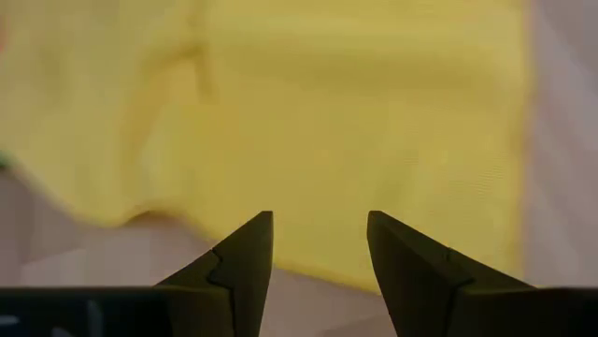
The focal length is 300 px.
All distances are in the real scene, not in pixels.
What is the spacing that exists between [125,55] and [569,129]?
0.30m

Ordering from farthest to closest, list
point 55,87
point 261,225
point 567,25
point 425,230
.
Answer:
1. point 55,87
2. point 567,25
3. point 425,230
4. point 261,225

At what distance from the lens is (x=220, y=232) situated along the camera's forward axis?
19.0 centimetres

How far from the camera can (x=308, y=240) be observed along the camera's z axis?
0.18m

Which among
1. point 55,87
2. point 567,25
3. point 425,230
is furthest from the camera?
point 55,87

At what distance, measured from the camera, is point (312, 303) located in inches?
6.86

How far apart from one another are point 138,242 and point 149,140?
2.73 inches

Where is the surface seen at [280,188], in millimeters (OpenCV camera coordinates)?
(-10, 12, 193)

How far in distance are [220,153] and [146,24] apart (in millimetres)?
120

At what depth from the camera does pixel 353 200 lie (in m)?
0.18

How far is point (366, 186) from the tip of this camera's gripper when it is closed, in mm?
84

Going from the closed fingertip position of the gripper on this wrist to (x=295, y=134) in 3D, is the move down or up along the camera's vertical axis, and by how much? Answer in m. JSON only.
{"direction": "up", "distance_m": 0.042}

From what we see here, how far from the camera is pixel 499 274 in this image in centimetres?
6.4

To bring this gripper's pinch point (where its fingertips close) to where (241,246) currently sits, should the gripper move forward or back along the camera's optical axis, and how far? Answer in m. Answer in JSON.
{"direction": "back", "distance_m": 0.033}

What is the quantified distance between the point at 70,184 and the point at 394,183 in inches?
8.55

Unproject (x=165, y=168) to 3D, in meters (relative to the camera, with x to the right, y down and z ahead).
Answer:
(-0.089, -0.001, 0.204)

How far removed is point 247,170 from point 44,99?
0.17 meters

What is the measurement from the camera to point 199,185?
0.20 m

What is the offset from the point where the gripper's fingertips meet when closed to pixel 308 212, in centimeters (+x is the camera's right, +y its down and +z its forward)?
(-0.3, 0.7, 7.8)

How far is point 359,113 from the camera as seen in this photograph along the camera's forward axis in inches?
7.84

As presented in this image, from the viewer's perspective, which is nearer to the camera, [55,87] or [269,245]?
[269,245]

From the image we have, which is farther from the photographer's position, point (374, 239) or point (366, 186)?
point (366, 186)

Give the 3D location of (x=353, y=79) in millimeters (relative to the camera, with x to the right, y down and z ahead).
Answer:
(38, -61, 203)

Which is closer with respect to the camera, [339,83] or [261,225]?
[261,225]

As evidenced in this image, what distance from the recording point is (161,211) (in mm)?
200

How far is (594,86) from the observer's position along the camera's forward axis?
189mm

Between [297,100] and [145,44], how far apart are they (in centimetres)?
12.3
